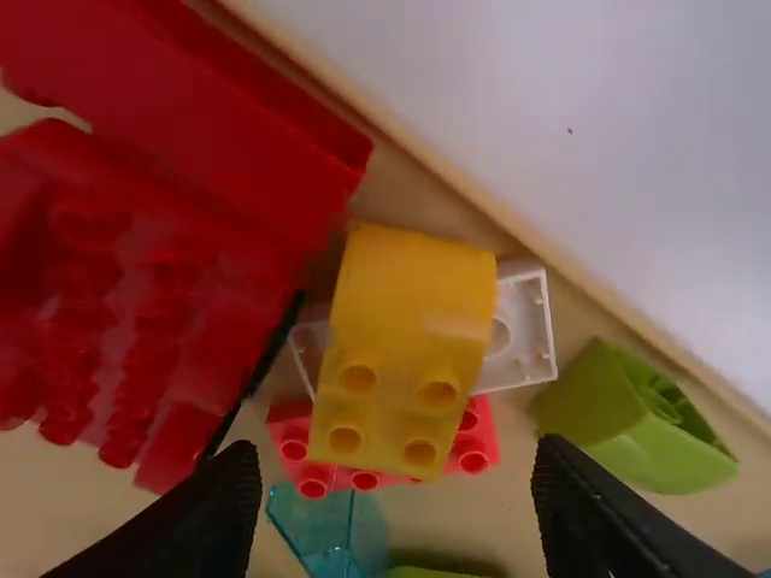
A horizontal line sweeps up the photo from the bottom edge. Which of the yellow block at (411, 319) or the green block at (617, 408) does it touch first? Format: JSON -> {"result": "the green block"}
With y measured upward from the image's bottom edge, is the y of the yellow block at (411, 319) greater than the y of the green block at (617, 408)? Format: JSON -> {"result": "yes"}
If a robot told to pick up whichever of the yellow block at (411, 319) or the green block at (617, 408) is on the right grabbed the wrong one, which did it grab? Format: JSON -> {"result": "the yellow block"}
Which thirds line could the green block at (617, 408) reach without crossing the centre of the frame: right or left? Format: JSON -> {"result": "right"}
